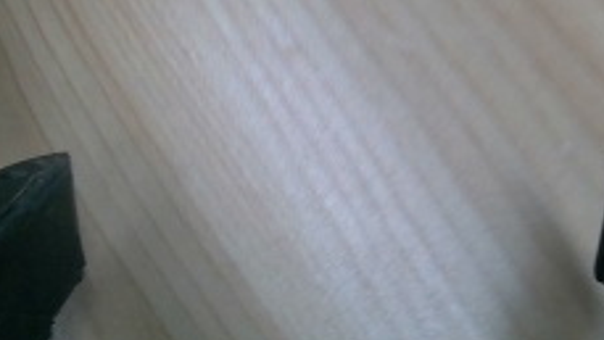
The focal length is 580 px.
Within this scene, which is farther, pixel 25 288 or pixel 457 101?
pixel 457 101

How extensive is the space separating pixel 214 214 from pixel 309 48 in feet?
0.134

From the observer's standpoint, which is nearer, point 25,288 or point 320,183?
point 25,288

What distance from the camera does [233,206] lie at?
0.108 m

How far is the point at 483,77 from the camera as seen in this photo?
0.120 metres

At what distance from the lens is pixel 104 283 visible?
0.103 metres

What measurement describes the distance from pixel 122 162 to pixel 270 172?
0.094 feet

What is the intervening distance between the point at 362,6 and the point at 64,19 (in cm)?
6.5

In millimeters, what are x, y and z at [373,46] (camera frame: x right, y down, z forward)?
(15, -27, 122)

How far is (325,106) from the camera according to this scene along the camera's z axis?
116 millimetres

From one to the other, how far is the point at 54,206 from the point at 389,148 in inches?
2.48

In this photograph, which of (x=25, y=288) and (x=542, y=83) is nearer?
(x=25, y=288)

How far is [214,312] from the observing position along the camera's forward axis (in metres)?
0.102

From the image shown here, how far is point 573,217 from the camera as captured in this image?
0.110 metres

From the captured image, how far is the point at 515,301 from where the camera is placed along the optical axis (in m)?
0.104

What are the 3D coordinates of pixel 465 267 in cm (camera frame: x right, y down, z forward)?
(3.0, 1.8, 10.6)

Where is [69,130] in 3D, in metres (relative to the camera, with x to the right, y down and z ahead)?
(-0.046, -0.008, 0.113)

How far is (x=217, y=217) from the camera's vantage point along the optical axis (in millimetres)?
108

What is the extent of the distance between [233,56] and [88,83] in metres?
0.030

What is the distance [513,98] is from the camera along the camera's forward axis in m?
0.119

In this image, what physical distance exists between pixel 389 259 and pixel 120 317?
1.93 inches
